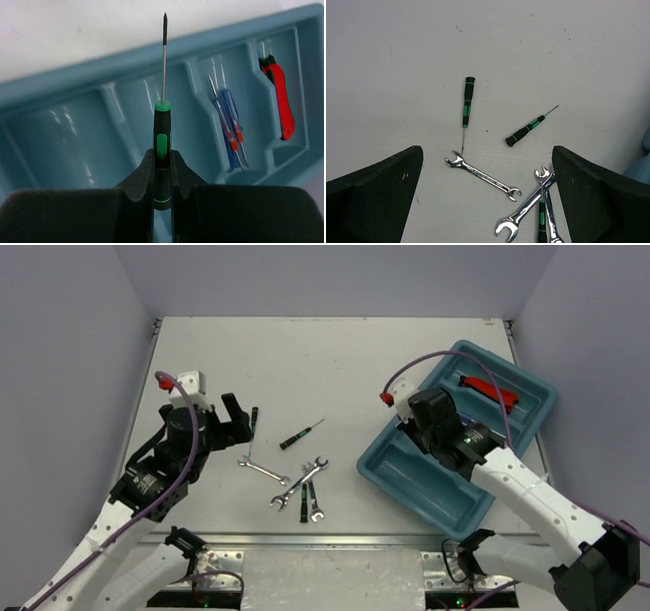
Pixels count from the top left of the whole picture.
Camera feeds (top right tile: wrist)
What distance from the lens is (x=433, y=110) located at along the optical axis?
394mm

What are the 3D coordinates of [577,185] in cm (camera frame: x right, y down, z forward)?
(4.4, 3.2, 10.4)

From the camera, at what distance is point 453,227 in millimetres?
346

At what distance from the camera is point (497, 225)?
360mm

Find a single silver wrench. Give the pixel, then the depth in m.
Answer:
(483, 177), 0.377 m

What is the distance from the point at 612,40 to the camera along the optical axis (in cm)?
54.4

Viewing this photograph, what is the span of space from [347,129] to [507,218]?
0.992 ft

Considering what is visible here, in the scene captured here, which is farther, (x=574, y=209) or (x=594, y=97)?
(x=594, y=97)

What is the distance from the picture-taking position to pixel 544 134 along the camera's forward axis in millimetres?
427

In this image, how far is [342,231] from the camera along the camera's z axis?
7.4 centimetres

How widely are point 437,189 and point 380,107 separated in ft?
0.56

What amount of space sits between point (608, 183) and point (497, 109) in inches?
13.65

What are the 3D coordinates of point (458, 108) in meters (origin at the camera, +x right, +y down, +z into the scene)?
(-0.053, -0.024, 0.406)

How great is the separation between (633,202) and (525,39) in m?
0.47

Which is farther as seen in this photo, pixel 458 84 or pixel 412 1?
pixel 412 1

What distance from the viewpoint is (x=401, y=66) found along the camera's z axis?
40.6 centimetres

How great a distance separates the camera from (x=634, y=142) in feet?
1.53

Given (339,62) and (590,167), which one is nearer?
(590,167)
